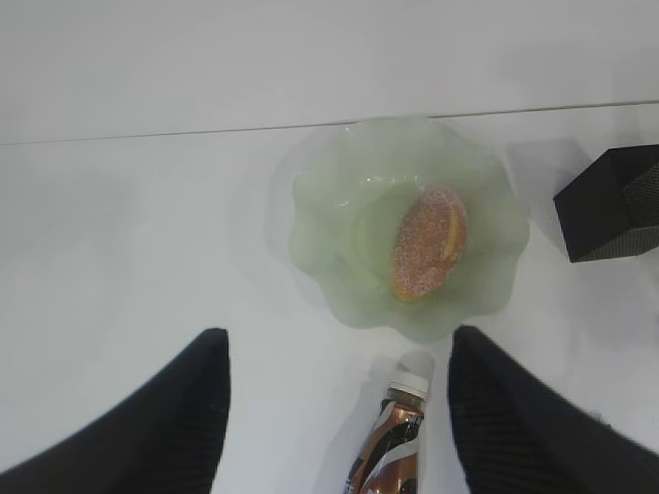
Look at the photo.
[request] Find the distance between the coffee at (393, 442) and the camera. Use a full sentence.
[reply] The camera sees the coffee at (393, 442) at a depth of 41.0 cm.
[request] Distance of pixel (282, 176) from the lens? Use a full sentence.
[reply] Pixel (282, 176) has a depth from the camera of 53.4 cm.
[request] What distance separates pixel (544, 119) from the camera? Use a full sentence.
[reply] The distance between the camera and pixel (544, 119) comes out to 56.3 cm.
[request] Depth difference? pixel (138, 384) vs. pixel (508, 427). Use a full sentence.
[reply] Compared with pixel (508, 427), pixel (138, 384) is farther from the lens by 38.1 cm.
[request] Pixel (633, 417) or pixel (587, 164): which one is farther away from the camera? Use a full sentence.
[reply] Ranking pixel (633, 417) and pixel (587, 164) by depth, the farther comes out as pixel (587, 164).
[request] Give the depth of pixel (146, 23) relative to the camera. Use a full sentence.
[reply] Measured from the camera, pixel (146, 23) is 59.2 cm away.
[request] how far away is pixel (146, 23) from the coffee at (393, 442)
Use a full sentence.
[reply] The distance from the coffee at (393, 442) to pixel (146, 23) is 52.1 cm.
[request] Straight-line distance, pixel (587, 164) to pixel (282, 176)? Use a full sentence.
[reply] Pixel (282, 176) lies at a distance from pixel (587, 164) of about 32.6 cm.
